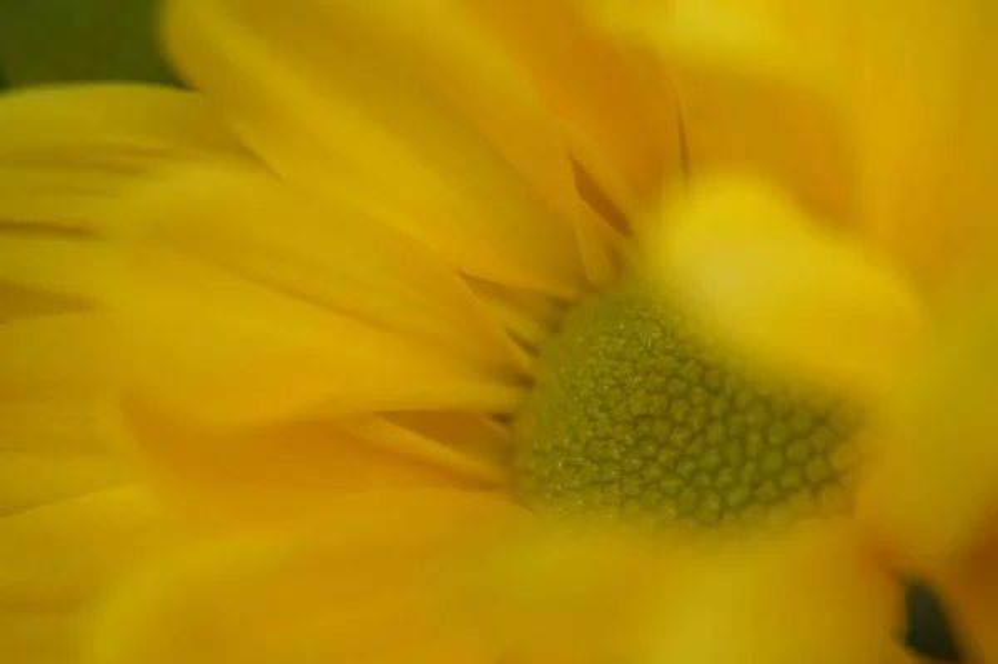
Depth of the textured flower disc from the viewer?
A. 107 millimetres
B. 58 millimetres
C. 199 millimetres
A
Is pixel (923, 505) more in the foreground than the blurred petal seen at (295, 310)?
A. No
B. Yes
B
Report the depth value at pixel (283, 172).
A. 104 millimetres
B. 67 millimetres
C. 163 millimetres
A
